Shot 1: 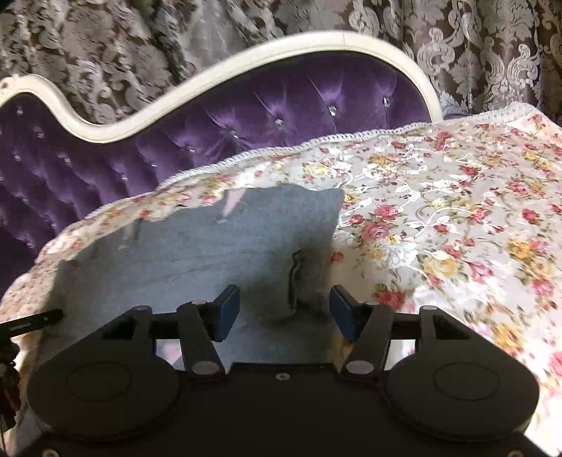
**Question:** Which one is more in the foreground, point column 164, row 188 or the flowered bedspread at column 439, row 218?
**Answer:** The flowered bedspread at column 439, row 218.

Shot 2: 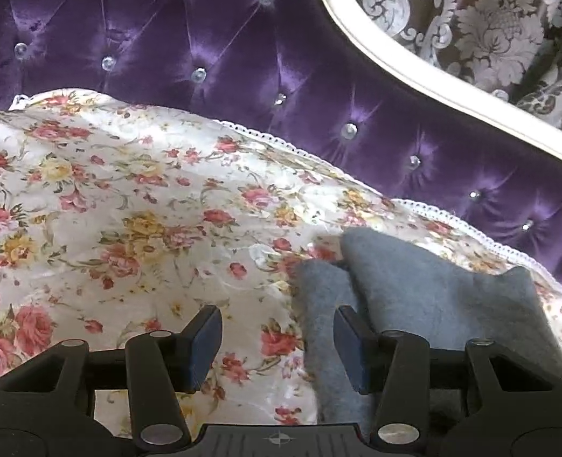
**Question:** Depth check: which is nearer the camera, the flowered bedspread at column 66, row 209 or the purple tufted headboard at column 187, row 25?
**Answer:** The flowered bedspread.

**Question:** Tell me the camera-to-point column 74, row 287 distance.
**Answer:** 187 millimeters.

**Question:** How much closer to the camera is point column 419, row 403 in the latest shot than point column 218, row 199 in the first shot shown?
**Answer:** 279 millimeters.

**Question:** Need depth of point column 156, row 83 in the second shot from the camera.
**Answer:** 407 millimeters.

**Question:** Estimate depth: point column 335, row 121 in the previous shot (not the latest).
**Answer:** 412 millimeters.

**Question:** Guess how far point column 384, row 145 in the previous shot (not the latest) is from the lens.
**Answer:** 338 millimeters.

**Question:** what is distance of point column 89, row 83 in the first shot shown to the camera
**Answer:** 394 millimeters.

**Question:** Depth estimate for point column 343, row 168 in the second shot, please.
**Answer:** 468 millimeters.

